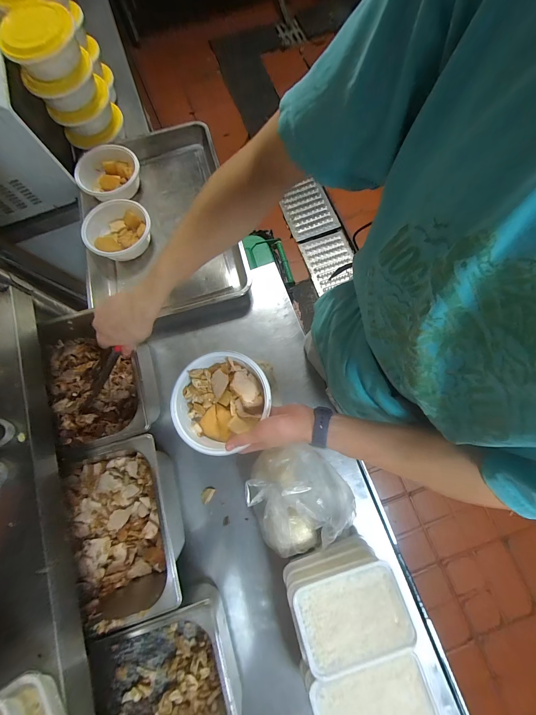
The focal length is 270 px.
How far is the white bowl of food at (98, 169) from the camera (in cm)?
76.2
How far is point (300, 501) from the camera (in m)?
0.436
